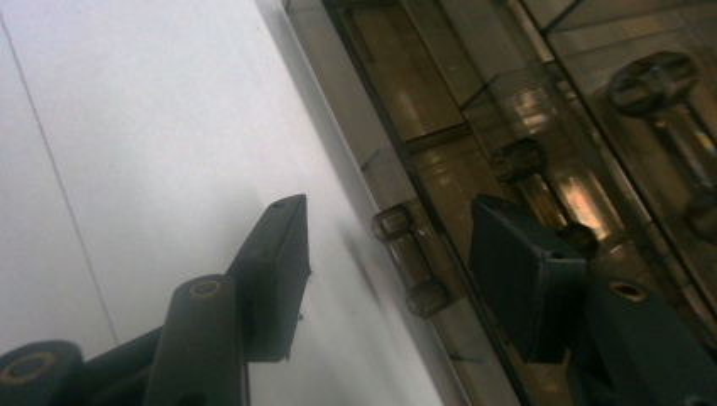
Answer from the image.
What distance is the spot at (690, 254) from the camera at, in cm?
7.2
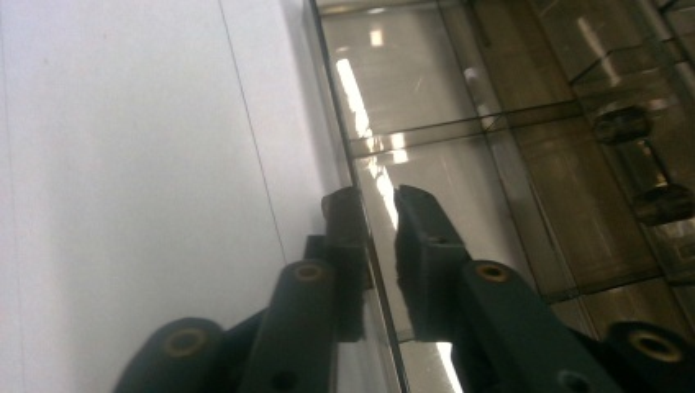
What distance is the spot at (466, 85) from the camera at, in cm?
16.4
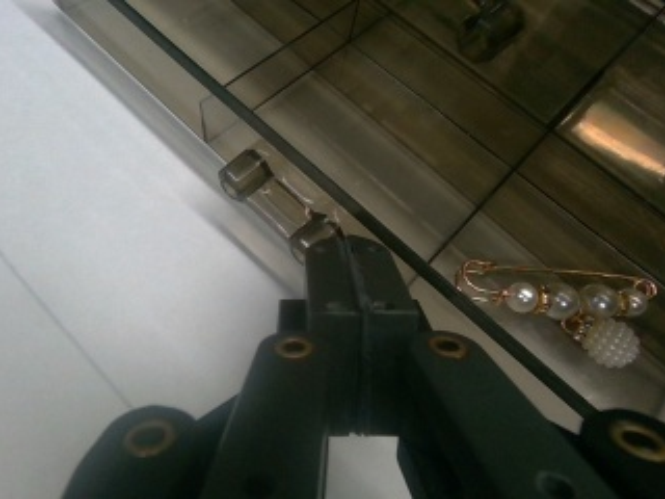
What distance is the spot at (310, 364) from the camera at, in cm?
6.5
